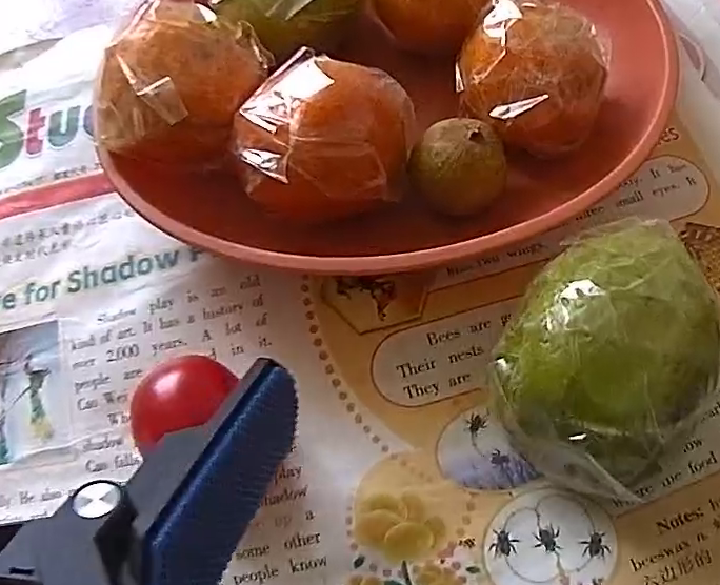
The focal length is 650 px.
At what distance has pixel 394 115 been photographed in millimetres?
142

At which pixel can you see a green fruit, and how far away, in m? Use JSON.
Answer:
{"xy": [606, 359], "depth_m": 0.103}

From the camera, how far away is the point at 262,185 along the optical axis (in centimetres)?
13.8

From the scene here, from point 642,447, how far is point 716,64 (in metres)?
0.13

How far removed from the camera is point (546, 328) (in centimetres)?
10.9

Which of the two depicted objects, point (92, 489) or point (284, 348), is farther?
point (284, 348)

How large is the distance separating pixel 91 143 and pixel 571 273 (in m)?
0.15

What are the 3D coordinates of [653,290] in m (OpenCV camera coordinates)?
(0.051, 0.000, 0.106)

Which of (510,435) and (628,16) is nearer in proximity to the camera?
(510,435)

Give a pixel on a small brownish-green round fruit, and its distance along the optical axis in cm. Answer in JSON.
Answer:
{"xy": [459, 166], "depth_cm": 14.2}

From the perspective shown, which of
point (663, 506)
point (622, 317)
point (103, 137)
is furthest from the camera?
point (103, 137)

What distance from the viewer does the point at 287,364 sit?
15.2cm

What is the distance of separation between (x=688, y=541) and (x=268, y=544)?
9.0 centimetres

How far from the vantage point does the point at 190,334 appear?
0.517 feet

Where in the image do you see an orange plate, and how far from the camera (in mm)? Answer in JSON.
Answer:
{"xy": [620, 33], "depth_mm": 157}

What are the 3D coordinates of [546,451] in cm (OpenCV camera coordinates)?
(3.2, 2.9, 11.1)

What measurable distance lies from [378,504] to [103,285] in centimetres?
9.0

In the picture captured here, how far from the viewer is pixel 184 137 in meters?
0.15

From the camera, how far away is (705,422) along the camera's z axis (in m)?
0.13

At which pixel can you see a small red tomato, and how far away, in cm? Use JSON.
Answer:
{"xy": [180, 398], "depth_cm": 12.8}

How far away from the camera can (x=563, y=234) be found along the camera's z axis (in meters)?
0.15
